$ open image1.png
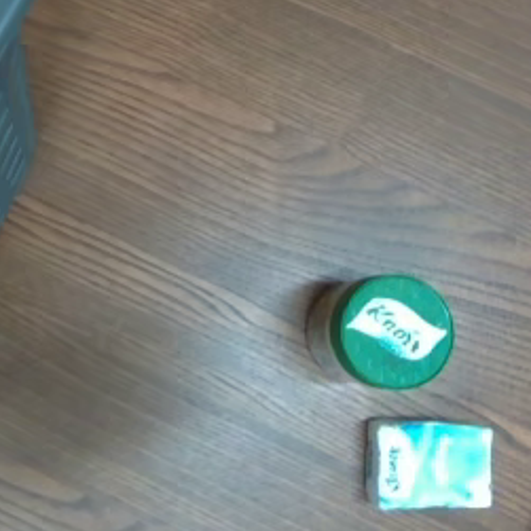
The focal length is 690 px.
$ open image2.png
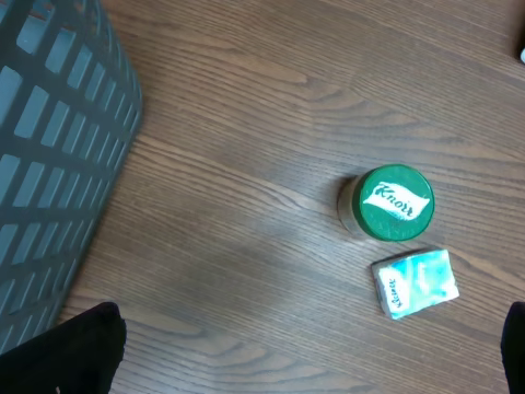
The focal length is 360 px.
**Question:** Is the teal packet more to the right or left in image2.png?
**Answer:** right

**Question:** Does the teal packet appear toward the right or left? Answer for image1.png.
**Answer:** right

